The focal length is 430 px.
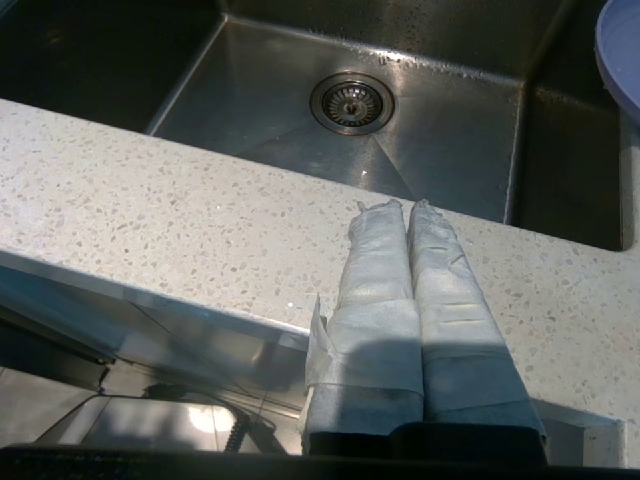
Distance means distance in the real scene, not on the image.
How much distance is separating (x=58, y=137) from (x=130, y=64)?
0.917ft

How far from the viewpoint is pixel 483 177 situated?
1.786 feet

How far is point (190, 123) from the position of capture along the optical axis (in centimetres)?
60.0

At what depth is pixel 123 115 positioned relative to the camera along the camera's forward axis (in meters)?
0.537

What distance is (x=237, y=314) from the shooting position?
238 millimetres

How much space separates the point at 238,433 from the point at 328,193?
2.082 ft

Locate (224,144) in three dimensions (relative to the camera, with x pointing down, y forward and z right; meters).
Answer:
(-0.127, 0.583, -0.125)

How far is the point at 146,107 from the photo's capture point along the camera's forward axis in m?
0.575

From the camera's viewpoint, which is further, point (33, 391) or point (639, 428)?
point (33, 391)

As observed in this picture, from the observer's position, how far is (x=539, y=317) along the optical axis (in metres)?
0.233

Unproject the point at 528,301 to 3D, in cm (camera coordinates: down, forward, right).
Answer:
(3.6, 23.8, 12.1)

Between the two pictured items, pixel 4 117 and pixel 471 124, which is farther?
pixel 471 124

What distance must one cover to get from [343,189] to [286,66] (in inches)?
17.43

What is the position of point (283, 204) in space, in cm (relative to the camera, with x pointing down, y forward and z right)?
(-2.2, 26.6, -2.2)

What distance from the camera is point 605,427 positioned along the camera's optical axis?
0.214m

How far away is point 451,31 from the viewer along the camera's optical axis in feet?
1.949

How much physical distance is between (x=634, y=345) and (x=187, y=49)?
0.635m

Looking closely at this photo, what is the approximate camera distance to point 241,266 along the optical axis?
249mm

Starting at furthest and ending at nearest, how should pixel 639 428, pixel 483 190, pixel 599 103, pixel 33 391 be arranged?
pixel 33 391 → pixel 483 190 → pixel 599 103 → pixel 639 428

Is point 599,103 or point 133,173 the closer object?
point 133,173

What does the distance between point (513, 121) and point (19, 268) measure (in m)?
0.584

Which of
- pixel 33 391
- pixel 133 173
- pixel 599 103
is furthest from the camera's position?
pixel 33 391

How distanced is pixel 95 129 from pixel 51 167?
1.43 inches
